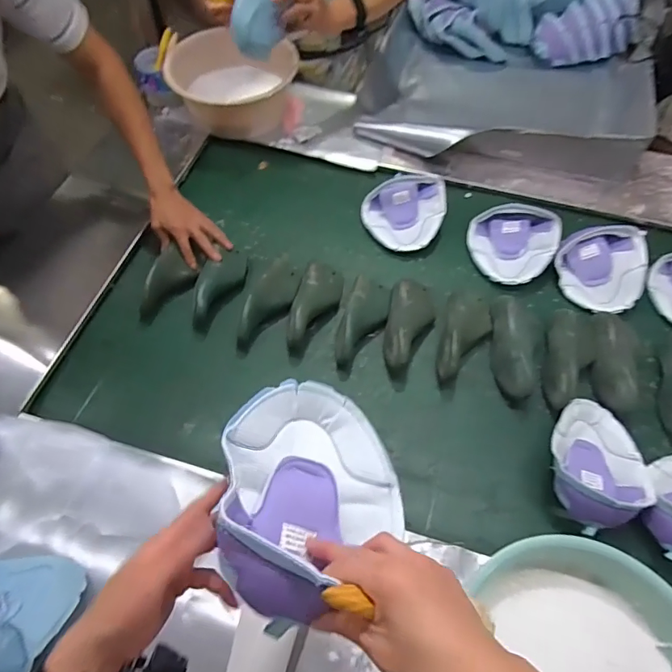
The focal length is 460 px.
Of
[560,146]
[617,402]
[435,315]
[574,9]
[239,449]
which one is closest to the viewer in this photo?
[239,449]

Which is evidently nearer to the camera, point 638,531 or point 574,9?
point 638,531

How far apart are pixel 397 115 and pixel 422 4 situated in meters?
0.39

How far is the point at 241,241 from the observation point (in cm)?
100.7

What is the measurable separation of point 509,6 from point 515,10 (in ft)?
0.07

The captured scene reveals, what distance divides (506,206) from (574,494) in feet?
1.94

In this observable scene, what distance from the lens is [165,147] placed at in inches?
45.89

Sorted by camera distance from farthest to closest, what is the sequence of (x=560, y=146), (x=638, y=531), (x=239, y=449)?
(x=560, y=146), (x=638, y=531), (x=239, y=449)

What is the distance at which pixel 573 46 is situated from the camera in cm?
124.7

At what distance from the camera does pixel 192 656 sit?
60.4 cm

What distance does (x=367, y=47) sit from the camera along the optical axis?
1.29 m

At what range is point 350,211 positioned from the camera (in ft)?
3.49

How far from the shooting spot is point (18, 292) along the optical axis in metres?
0.94

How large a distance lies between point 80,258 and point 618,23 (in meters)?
1.44

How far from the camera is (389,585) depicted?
29.4 cm

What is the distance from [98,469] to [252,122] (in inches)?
33.19

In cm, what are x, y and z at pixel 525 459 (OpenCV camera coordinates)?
(31.1, 20.2, 76.0)

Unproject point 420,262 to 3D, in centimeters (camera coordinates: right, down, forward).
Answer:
(17.7, -15.5, 97.7)

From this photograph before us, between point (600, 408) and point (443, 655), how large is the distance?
2.120ft

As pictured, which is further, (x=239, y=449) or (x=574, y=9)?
(x=574, y=9)

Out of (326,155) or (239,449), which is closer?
(239,449)

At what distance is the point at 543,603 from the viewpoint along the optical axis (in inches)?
23.62

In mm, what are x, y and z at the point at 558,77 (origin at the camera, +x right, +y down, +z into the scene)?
(607, -706, 1276)
